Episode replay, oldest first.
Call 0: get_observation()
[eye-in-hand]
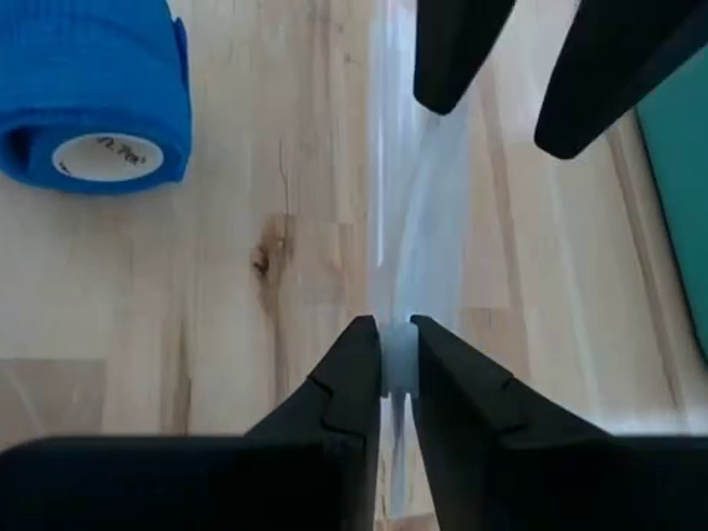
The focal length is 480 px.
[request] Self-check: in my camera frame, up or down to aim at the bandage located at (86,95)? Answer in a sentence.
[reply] Aiming the end effector at the bandage located at (86,95) requires, in the camera image, a move up.
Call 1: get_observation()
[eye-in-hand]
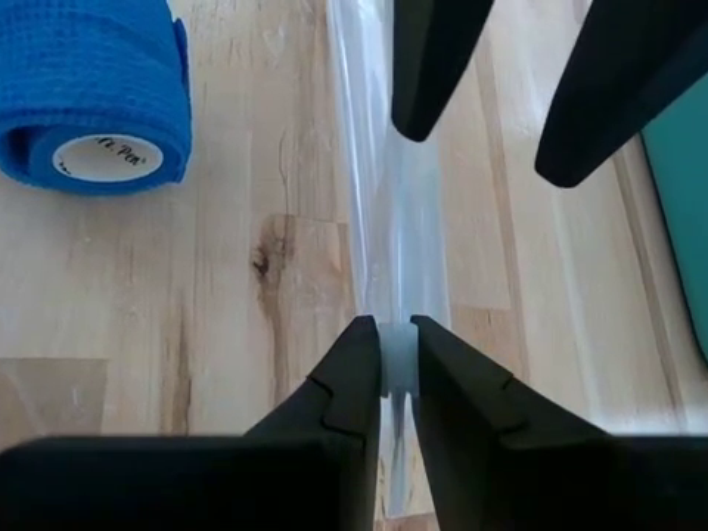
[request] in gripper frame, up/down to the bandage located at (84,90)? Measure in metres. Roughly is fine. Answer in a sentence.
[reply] In the end effector frame, the vertical misalignment between the approach axis and the bandage located at (84,90) is 0.05 m up.
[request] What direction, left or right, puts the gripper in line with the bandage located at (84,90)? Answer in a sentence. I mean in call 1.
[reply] The bandage located at (84,90) lies to the gripper's left.
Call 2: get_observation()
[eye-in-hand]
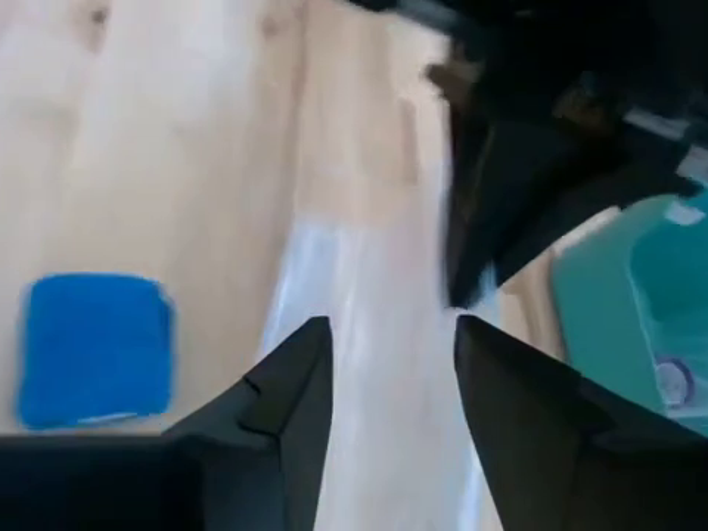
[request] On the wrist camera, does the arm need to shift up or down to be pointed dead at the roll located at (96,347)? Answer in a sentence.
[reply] As shown by the wrist cam, the gripper reaches the roll located at (96,347) in aim by moving down.
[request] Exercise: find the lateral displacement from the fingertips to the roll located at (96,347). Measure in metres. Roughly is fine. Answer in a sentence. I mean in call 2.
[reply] Taken left-right from the claw, the roll located at (96,347) is located 0.10 m to the left.
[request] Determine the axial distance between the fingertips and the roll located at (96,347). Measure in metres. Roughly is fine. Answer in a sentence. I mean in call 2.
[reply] The fingertips would come level with the roll located at (96,347) after a forward move of 0.06 m.
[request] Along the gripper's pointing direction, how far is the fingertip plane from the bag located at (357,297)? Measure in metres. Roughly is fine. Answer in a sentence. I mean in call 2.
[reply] Moving straight along its axis, the tool tip reaches the level of the bag located at (357,297) after 0.18 m.
